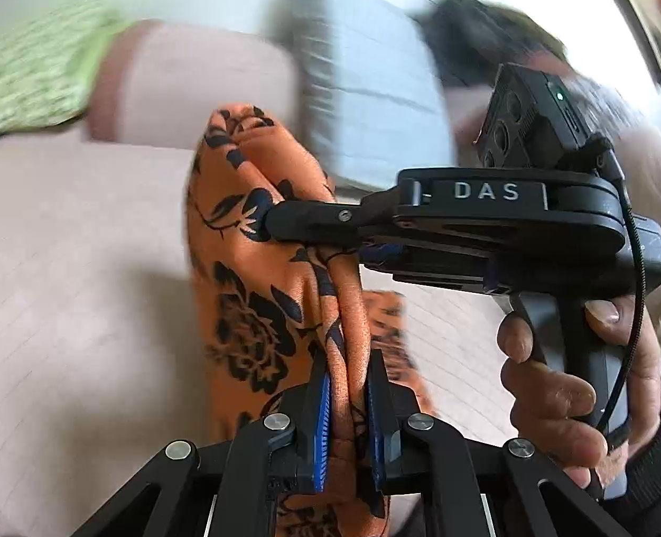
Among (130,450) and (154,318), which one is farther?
(154,318)

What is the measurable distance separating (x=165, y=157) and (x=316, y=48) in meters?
0.382

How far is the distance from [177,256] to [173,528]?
41.4cm

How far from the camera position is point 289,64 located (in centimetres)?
59.3

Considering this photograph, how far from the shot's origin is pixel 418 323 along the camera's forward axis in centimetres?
50.2

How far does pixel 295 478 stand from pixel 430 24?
1011mm

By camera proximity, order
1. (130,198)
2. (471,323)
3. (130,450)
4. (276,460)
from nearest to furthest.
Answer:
(276,460) → (130,450) → (130,198) → (471,323)

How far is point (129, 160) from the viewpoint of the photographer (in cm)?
49.0

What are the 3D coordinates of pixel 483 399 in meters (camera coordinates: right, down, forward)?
(0.238, 0.206, 0.443)

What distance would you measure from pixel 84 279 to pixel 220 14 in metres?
0.696

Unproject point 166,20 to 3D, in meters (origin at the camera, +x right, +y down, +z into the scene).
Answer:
(-0.421, -0.616, 0.561)

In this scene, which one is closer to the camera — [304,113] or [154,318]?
[154,318]

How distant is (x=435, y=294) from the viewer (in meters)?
0.567

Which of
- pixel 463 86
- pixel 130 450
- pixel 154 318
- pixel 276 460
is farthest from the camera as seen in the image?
pixel 463 86

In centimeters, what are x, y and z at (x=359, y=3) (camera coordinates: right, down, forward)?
(5.4, -58.6, 54.3)

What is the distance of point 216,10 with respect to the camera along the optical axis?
58.3 centimetres

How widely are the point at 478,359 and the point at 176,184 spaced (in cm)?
59.1

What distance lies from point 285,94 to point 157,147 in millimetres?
271

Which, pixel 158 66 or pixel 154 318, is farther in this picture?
pixel 158 66

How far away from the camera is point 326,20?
0.552 m

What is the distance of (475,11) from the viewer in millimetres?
579

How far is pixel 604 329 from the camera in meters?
0.083

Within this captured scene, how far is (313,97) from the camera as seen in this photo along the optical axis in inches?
23.59
